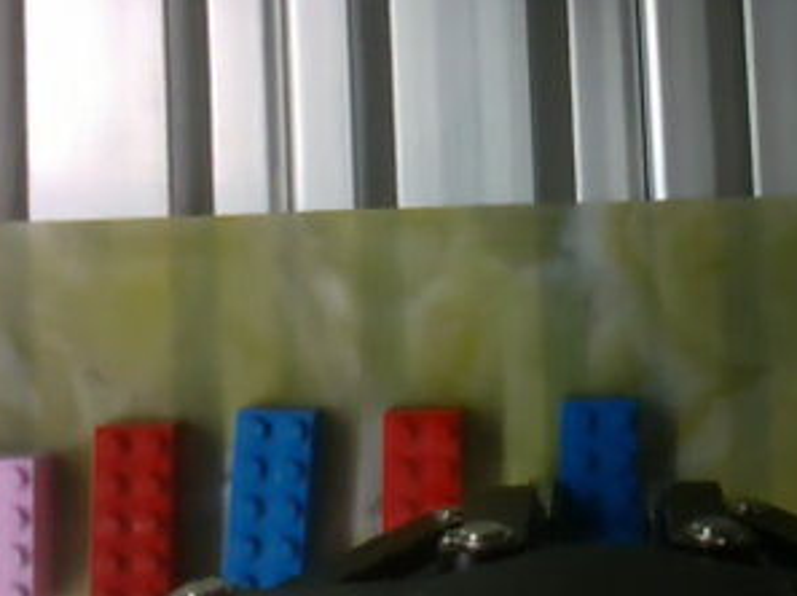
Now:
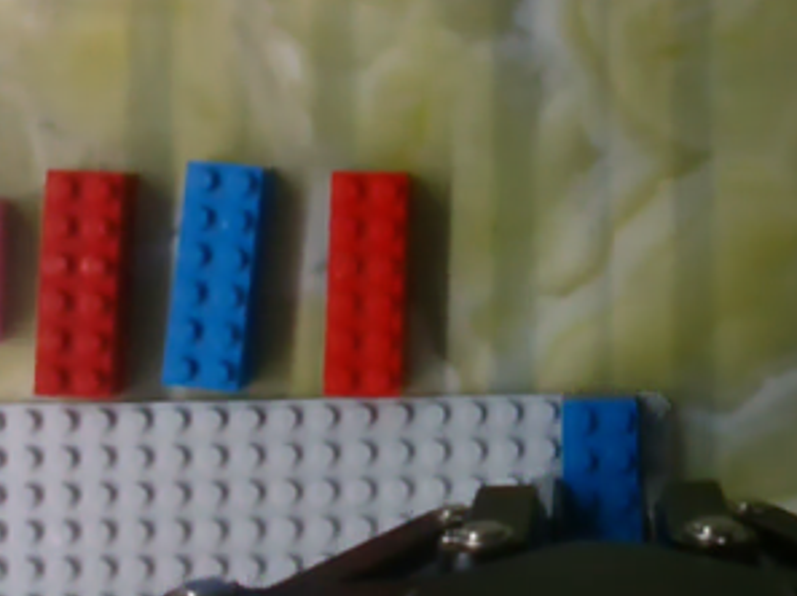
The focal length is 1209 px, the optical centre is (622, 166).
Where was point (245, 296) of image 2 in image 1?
[300, 549]
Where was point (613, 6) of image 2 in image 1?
[658, 224]
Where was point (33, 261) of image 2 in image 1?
[84, 521]
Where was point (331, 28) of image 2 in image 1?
[376, 259]
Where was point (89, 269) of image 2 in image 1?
[142, 529]
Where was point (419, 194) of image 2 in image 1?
[472, 427]
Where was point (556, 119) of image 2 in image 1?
[607, 342]
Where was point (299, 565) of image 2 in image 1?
out of view
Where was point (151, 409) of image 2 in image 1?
out of view
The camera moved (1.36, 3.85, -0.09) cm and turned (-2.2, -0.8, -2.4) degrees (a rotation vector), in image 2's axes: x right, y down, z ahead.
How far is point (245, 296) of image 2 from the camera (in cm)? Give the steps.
Same point in image 1: (300, 549)
Lens distortion: small
Corrected for the turn = (300, 549) rotated by (2.2, 0.8, 2.4) degrees = (307, 484)
Disparity in y = 484 - 296 = 188 px
Pixels from centre = 484 - 166 = 318 px
Depth = (focal length * move down - pixels from centre * move ahead) / disparity = (1209 * 3.85 - 318 * (-0.09)) / 188 = (4654.65 - (-28.62)) / 188 = 4683.27 / 188 = 24.9 cm
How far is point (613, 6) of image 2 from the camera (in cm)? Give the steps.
Same point in image 1: (658, 224)
Lens distortion: small
Corrected for the turn = (658, 224) rotated by (2.2, 0.8, 2.4) degrees = (673, 179)
Disparity in y = 179 - 6 = 173 px
Pixels from centre = 179 - 166 = 13 px
Depth = (focal length * move down - pixels from centre * move ahead) / disparity = (1209 * 3.85 - 13 * (-0.09)) / 173 = (4654.65 - (-1.17)) / 173 = 4655.82 / 173 = 26.9 cm
